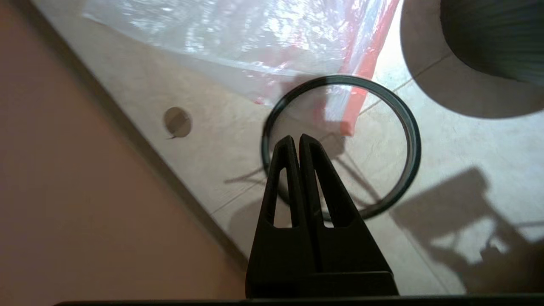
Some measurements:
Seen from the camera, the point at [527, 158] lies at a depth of 43.1 cm.
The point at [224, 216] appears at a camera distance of 59.7 cm.
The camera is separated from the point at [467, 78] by 41.6 cm.
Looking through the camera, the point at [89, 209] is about 39.9 cm away.
